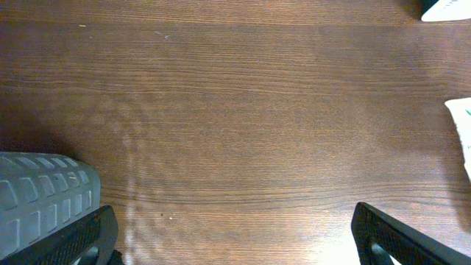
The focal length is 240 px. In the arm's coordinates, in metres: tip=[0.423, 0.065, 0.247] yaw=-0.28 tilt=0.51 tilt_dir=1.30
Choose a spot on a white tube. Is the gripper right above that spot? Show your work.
White tube: pixel (458, 106)
Where the gripper would land: (236, 165)
Offset right in the picture ≈ 0.335 m
Offset up in the picture ≈ 0.092 m
Picture right, in the arm's axes = (cos(yaw), sin(yaw)) = (cos(-0.28), sin(-0.28)) = (0.961, -0.276)
Picture up, in the arm's axes = (-sin(yaw), cos(yaw)) = (0.276, 0.961)
Move = offset right × picture right + offset up × picture up = 0.335 × (0.961, -0.276) + 0.092 × (0.276, 0.961) = (0.347, -0.004) m
Target = tip + move = (0.423, 0.065) + (0.347, -0.004) = (0.770, 0.061) m
Length of the move = √(0.347² + (-0.004)²) = 0.347 m
Lined up (within 0.02 m)? 0.347 ≥ 0.02, so no
